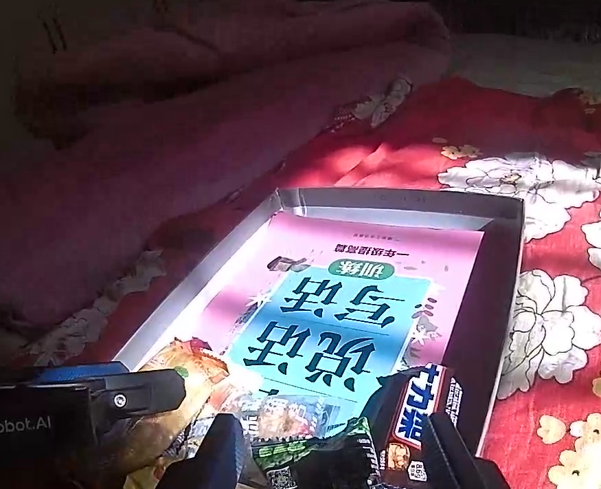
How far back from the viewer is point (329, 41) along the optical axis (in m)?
0.802

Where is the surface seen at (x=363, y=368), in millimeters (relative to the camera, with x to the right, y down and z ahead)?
(36, 70, 230)

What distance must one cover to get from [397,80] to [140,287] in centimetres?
53.4

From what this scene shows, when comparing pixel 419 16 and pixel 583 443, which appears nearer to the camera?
pixel 583 443

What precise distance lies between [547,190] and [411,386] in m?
0.246

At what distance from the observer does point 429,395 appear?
177 millimetres

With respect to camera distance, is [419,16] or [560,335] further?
[419,16]

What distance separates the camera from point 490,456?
0.538ft

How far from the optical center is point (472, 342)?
0.220m

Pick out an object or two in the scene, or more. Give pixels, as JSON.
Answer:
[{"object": "chocolate bar", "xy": [420, 410]}]

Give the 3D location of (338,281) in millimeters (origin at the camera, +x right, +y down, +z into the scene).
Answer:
(27, 27, 304)

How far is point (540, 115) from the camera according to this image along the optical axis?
0.510 meters

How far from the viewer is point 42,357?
13.41 inches

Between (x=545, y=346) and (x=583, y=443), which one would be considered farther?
(x=545, y=346)

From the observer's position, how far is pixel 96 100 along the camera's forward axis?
2.448 ft

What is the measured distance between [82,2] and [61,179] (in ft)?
7.251

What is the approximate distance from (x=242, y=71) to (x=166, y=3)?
2.058 metres

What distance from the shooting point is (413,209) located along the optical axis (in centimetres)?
33.4
